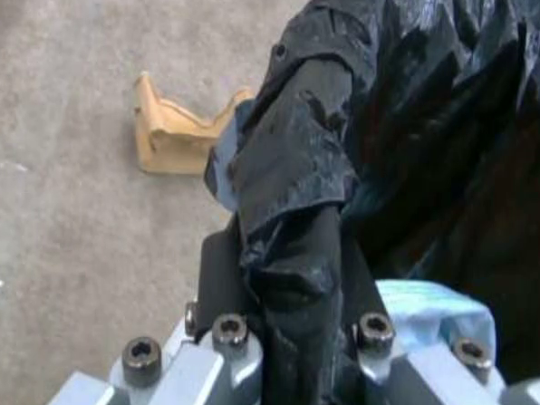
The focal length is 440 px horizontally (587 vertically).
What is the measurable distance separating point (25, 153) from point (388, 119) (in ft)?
1.60

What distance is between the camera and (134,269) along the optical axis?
49.1 centimetres

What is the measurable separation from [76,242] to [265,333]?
1.435 ft

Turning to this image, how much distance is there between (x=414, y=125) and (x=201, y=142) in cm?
40.7

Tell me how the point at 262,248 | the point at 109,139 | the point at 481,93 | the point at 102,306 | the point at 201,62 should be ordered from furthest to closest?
1. the point at 201,62
2. the point at 109,139
3. the point at 102,306
4. the point at 481,93
5. the point at 262,248

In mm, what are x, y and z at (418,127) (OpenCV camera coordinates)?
(54, -20, 167)

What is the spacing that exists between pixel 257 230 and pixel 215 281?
17mm

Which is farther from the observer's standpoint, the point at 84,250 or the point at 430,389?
the point at 84,250

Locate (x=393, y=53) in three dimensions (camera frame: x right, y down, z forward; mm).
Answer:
(38, -35, 143)

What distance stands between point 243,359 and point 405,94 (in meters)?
0.09

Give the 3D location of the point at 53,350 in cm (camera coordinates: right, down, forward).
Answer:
(-21.3, 10.9, 41.4)

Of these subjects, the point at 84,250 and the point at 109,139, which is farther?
the point at 109,139

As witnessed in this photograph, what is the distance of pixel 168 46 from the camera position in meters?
0.71

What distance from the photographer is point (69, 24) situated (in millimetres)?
651

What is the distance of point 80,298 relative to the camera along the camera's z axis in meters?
0.45

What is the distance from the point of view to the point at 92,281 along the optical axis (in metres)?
0.46

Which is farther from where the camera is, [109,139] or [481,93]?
[109,139]

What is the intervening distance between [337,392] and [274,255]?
1.04 inches

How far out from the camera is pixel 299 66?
127mm

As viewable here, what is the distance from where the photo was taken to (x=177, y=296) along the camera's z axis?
49.5 centimetres

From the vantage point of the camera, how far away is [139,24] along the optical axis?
709mm

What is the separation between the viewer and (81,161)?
536mm

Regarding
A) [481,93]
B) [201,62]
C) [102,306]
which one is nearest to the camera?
[481,93]
